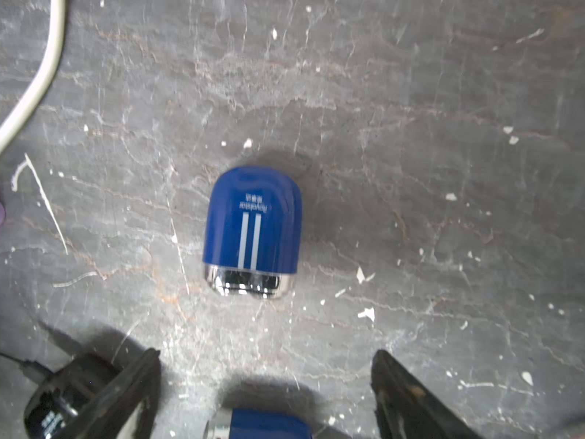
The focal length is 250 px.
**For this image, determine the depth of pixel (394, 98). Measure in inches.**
6.7

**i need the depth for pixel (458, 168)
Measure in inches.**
6.9

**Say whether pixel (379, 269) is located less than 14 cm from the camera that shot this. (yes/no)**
No

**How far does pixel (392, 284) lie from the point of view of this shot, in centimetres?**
17.3

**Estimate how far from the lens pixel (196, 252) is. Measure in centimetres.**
16.3

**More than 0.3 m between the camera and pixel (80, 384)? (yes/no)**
No

